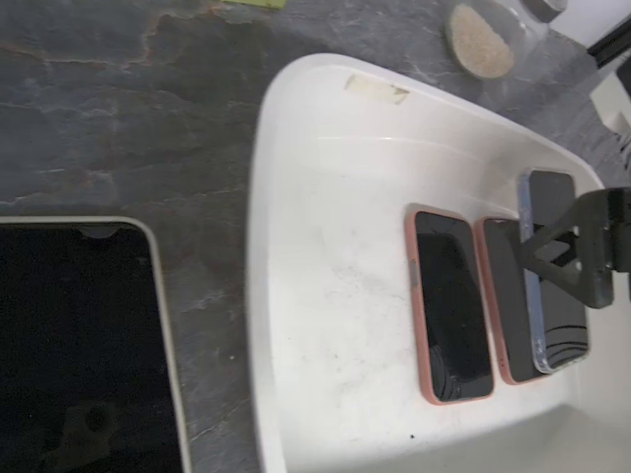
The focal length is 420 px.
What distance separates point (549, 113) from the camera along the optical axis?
0.509 m

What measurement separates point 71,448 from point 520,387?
0.323 meters

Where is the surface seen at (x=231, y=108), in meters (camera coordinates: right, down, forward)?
(-0.051, -0.078, 0.313)

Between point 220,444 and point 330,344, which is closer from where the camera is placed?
point 220,444

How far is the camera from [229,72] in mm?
321

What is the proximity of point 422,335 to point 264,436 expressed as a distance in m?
0.165

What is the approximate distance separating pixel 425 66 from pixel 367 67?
0.182m

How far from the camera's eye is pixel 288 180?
309 mm

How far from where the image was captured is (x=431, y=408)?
301 millimetres

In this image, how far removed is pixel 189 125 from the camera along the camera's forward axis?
0.296 metres

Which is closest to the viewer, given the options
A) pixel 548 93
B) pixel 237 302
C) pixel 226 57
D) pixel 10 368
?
pixel 10 368

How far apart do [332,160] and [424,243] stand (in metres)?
0.093

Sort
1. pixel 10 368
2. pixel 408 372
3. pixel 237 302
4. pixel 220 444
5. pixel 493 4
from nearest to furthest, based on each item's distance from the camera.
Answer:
pixel 10 368 → pixel 220 444 → pixel 237 302 → pixel 408 372 → pixel 493 4

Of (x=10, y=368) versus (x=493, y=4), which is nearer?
(x=10, y=368)

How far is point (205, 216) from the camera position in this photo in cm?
28.1

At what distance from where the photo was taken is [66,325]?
0.746ft

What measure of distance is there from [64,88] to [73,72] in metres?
0.011

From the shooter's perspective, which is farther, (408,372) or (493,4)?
(493,4)

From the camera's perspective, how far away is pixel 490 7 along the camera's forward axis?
388 millimetres

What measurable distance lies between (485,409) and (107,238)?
287 millimetres

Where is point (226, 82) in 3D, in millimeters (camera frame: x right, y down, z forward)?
(-54, -95, 318)

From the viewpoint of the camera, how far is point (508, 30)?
1.273ft

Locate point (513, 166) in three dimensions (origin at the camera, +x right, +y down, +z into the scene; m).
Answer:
(0.180, -0.060, 0.360)
